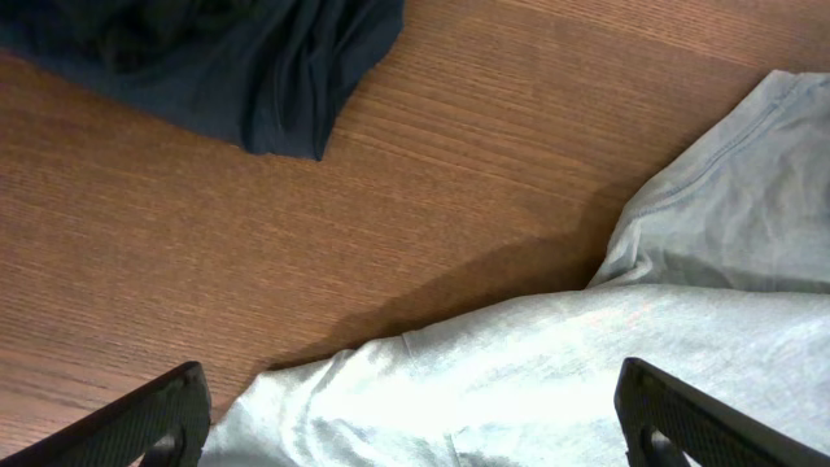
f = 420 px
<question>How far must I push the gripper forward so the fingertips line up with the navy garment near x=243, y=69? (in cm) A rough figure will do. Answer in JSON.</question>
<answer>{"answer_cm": 14}</answer>
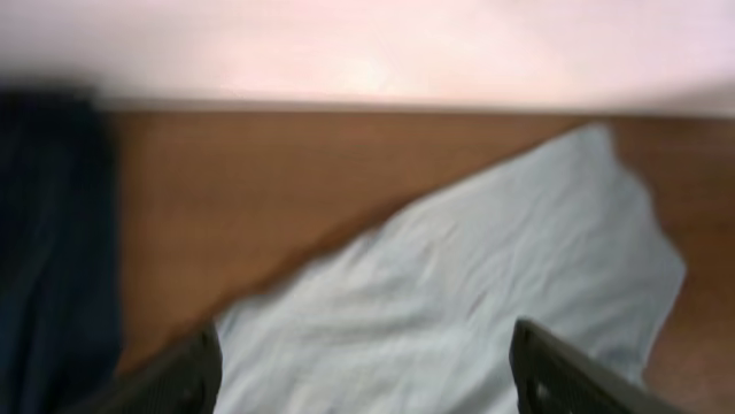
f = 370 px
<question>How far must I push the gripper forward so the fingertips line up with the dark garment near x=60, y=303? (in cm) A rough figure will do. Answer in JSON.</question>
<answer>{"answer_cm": 7}</answer>
